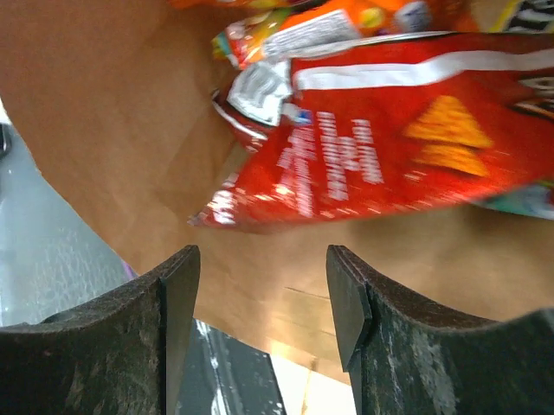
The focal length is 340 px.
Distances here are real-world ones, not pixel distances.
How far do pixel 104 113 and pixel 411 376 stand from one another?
0.196 metres

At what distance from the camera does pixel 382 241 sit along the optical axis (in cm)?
22.3

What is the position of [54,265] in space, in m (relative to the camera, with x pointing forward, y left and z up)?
(0.495, 0.329, -0.083)

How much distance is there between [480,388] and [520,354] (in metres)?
0.011

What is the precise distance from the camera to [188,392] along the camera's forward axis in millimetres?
352

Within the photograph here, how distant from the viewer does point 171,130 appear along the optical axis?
0.721 feet

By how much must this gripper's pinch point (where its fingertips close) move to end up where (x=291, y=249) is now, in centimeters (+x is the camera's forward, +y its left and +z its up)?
(9.0, -1.6, -1.0)

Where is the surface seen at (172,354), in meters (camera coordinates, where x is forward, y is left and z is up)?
(0.108, 0.034, -0.047)

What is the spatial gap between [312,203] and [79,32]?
0.478 ft

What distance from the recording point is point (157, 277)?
10.3 centimetres

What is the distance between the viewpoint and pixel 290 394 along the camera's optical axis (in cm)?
30.0

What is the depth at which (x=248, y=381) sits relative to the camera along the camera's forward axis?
1.043 ft

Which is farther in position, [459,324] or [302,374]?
[302,374]

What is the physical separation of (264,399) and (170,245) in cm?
19.1

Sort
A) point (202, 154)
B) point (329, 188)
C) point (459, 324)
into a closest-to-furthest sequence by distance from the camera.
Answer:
1. point (459, 324)
2. point (329, 188)
3. point (202, 154)

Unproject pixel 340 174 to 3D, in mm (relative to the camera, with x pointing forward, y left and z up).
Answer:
(145, -26, 15)

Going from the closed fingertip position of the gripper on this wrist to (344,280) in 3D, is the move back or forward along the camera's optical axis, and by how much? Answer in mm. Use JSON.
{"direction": "back", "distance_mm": 36}

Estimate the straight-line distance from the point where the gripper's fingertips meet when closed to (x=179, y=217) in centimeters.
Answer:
8.5

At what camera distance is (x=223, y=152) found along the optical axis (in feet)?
0.783

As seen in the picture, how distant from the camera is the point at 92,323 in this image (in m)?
0.066

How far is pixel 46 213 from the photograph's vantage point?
1.712ft

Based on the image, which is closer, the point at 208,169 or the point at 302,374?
the point at 208,169

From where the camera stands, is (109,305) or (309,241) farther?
(309,241)

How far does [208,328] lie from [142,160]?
0.685 feet

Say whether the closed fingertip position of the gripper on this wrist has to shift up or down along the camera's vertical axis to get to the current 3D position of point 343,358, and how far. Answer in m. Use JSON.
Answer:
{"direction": "down", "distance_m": 0.034}

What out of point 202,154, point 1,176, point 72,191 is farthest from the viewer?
point 1,176

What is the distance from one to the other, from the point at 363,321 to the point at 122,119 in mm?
177
